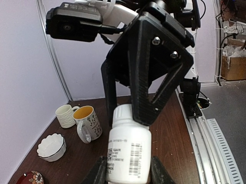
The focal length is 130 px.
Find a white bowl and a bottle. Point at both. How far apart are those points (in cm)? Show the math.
White bowl: at (51, 146), depth ≈ 46.9 cm
Bottle: at (128, 153), depth ≈ 7.5 cm
Offset in the image plane ≈ 37.7 cm
Depth offset = 46.9 - 7.5 = 39.4 cm
Straight-line distance = √(offset in the image plane² + depth offset²) = √(37.7² + 39.4²) = 54.5 cm
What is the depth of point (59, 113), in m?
0.598
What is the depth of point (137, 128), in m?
0.085
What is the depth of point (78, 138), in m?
0.514
